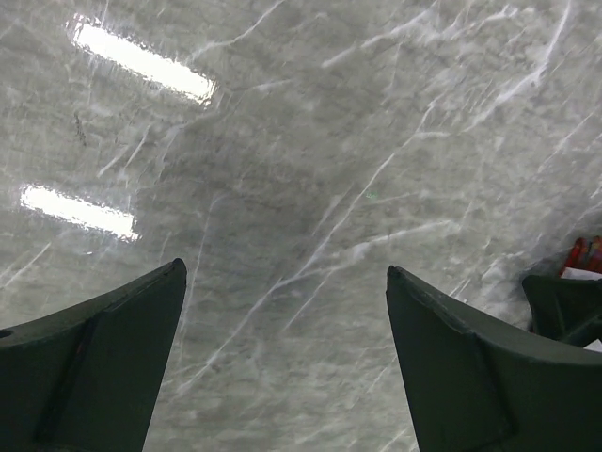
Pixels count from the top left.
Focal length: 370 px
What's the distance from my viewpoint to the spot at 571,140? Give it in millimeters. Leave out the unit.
309
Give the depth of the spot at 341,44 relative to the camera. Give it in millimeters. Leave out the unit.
231
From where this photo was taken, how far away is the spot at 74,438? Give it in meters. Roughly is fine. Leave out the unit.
0.08
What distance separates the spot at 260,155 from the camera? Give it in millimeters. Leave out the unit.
234
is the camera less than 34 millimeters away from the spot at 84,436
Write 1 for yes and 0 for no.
0
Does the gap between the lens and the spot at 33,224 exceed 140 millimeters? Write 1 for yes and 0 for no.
1
